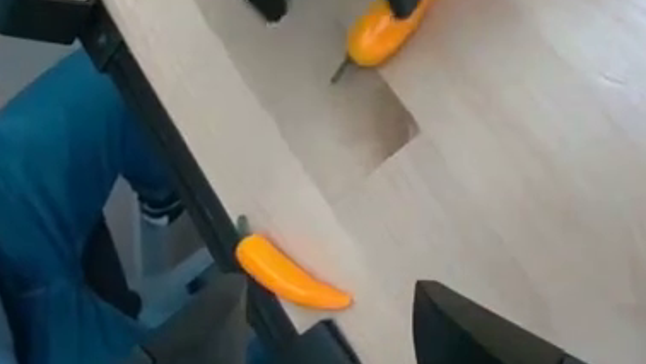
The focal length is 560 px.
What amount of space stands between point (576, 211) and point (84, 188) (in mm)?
672

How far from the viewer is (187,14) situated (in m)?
0.247

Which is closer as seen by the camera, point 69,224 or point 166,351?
point 166,351

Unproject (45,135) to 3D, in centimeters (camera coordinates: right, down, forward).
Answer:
(-36.2, -6.0, 69.9)

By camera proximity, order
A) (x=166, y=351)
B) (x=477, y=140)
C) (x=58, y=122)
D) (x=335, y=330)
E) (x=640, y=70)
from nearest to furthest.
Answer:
(x=166, y=351)
(x=640, y=70)
(x=477, y=140)
(x=335, y=330)
(x=58, y=122)

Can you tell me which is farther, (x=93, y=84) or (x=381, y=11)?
(x=93, y=84)

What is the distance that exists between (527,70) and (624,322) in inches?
3.21

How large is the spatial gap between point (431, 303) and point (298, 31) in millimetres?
151

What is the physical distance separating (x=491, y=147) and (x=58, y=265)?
25.33 inches

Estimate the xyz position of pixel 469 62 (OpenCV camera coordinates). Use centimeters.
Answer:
(4.8, -3.9, 18.8)

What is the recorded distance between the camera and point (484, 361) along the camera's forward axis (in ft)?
0.253

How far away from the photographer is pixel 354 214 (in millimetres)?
213

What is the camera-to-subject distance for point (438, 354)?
92 mm

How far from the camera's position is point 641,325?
0.168 m

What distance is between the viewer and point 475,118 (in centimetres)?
18.9

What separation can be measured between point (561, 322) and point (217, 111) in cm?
15.6

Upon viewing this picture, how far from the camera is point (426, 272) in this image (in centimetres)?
20.0

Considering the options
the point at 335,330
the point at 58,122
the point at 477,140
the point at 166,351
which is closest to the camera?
the point at 166,351

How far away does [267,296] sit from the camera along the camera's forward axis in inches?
9.24

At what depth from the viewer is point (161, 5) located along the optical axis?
0.836 feet

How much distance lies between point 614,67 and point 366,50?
7.6 centimetres

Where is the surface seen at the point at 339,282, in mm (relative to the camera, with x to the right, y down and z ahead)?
(6, 40, 217)
